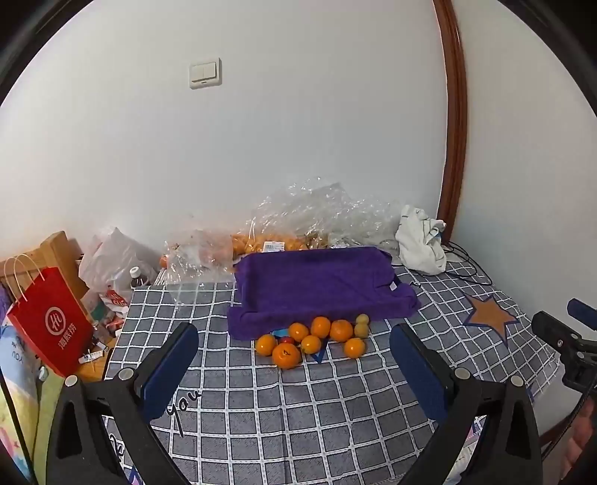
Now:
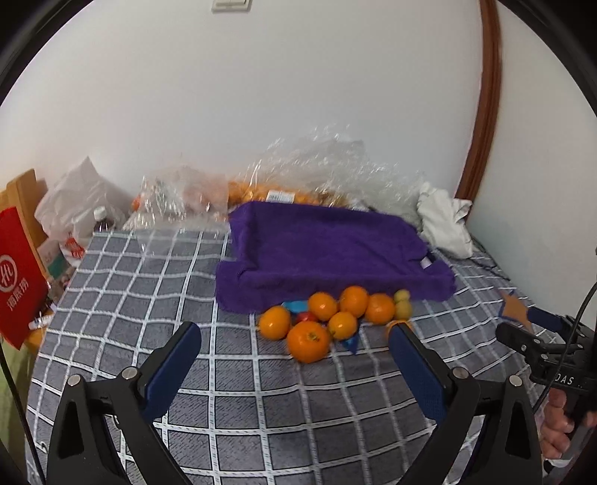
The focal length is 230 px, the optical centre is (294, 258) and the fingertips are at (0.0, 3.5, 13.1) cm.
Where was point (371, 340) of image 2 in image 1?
[334, 353]
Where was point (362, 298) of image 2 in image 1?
[325, 324]
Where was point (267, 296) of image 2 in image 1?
[262, 328]
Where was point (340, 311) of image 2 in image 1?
[309, 335]
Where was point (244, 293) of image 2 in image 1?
[246, 328]
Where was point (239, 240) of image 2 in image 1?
[242, 290]
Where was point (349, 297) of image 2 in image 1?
[316, 325]
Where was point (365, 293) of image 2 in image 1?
[328, 321]
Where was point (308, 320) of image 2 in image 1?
[287, 342]
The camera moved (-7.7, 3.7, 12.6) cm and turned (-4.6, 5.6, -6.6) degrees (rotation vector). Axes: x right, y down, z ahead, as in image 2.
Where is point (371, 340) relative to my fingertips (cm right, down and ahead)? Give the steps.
In image 1: (334, 353)
Lens distortion: too large to triangulate
Depth by eye ≈ 24.6 cm
Right of the camera ≈ 9.0 cm
Down from the camera ≈ 9.5 cm
Offset = (right, down, depth) - fingertips = (9.0, 9.5, 24.6) - (0.0, 3.5, 13.1) = (9.0, 6.0, 11.5) cm
Would the fingertips close on that exact spot? no
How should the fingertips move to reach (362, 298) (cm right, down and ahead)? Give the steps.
In image 1: (325, 324)
Lens distortion: small
Without the rotation = (325, 324) rotated by (4.6, -5.6, 6.6) degrees = (295, 306)
Parallax in x = 295 - 362 = -67 px
Pixels from centre = 295 - 294 = 1 px
Depth = (focal length · move right - pixels from centre · move ahead) / parallax = (230 · (-7.7) - 1 · 12.6) / (-67) = (-1771 - 12.6) / (-67) = -1783.6 / (-67) = 26.6 cm
Right of the camera ≈ 8.1 cm
Down from the camera ≈ 4.8 cm
Offset = (right, down, depth) - fingertips = (8.1, 4.8, 26.6) - (0.0, 3.5, 13.1) = (8.1, 1.3, 13.5) cm
Would the fingertips close on that exact spot? no
